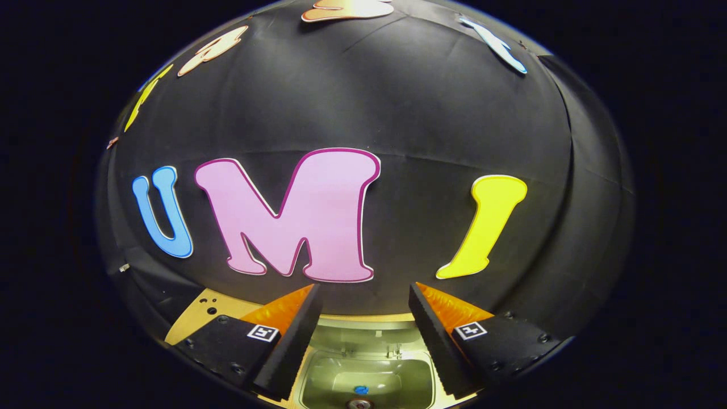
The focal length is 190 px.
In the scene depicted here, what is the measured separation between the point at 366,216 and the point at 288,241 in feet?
0.502

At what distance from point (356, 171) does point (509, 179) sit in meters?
0.298

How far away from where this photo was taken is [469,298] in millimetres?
463

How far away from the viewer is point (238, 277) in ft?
1.233

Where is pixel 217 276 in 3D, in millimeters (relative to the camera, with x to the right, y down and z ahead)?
(-448, 226, 383)

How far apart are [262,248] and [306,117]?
28.4 centimetres

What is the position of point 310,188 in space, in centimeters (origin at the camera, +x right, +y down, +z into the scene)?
(-8.1, -3.8, 27.0)

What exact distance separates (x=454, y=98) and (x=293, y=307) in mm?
369

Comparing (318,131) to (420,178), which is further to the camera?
(420,178)

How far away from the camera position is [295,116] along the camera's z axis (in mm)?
226

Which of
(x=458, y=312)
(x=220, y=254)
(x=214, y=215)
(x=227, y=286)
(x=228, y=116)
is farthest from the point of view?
(x=227, y=286)

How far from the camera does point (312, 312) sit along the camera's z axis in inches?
4.27

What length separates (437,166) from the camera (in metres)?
0.266

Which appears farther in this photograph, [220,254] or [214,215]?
[220,254]

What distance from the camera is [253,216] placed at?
282mm

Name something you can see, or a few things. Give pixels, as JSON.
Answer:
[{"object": "table", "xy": [198, 310]}]

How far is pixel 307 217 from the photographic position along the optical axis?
29.0 centimetres

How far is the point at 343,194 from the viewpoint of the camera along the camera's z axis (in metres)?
0.277
